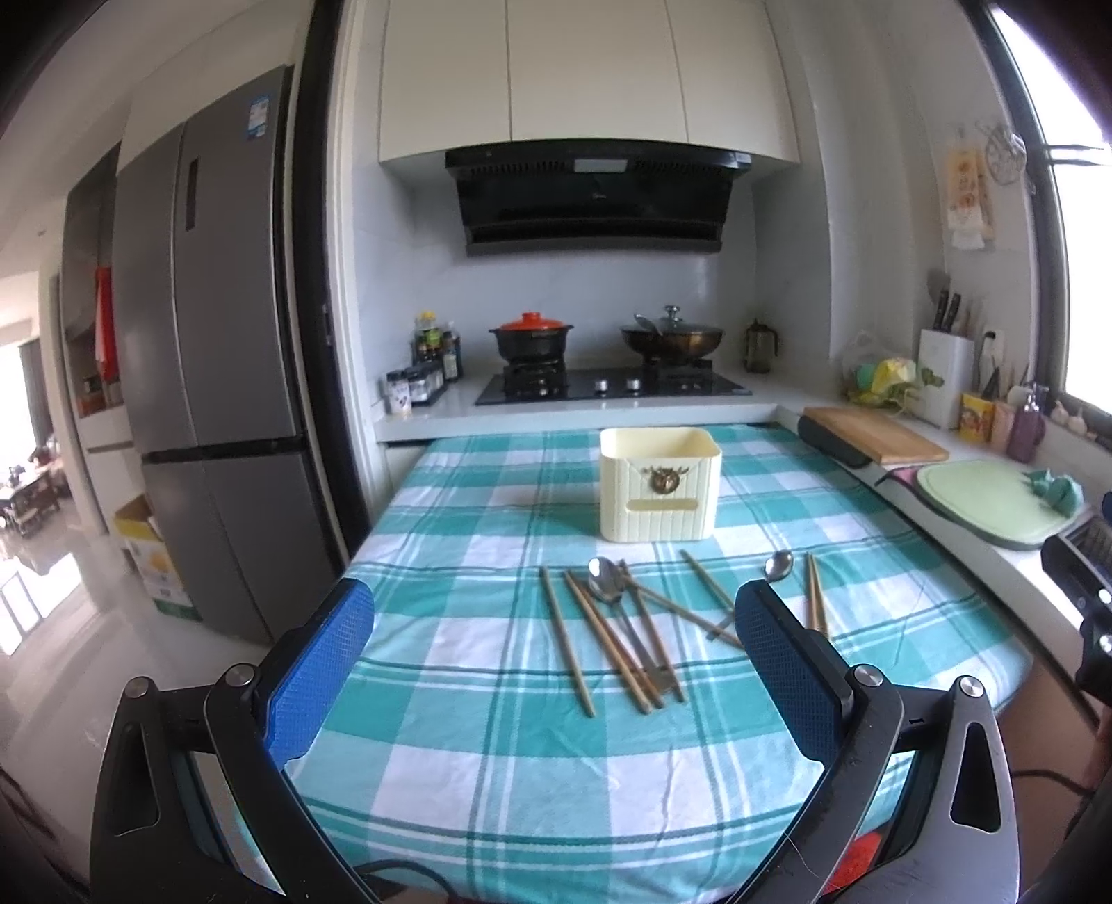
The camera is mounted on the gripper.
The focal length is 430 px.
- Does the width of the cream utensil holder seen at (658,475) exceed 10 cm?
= Yes.
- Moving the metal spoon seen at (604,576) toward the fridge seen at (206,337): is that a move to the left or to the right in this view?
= left
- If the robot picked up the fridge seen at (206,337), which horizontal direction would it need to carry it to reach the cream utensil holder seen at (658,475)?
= right
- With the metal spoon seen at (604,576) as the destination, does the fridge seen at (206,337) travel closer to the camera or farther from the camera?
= closer
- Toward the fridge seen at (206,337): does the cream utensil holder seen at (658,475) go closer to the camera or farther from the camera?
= farther
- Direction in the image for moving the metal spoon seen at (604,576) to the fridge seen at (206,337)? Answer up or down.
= up
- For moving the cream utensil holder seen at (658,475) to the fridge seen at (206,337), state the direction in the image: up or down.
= up
